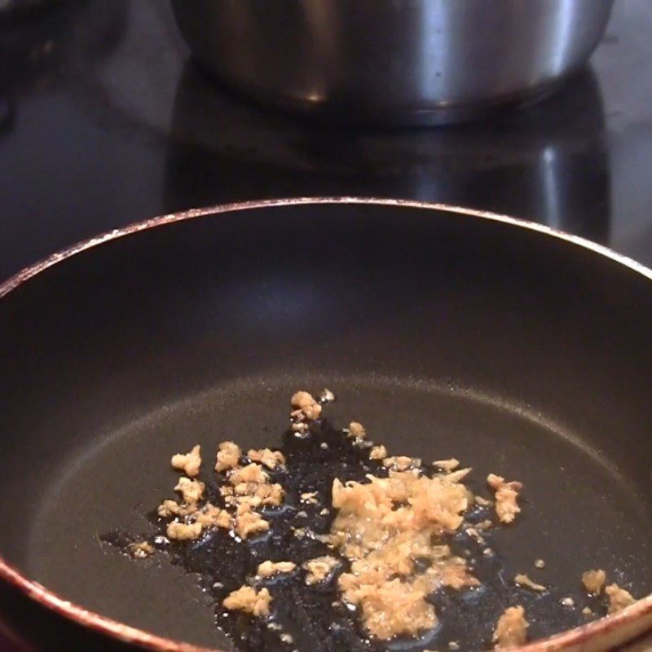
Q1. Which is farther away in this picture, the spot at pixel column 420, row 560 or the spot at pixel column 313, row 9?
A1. the spot at pixel column 313, row 9

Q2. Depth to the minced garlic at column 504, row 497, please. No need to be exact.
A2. 44 centimetres

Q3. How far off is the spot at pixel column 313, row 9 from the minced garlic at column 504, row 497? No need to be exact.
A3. 19 centimetres

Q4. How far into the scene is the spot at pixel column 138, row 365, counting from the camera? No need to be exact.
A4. 48 centimetres

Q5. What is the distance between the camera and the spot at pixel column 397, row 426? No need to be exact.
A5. 47 centimetres

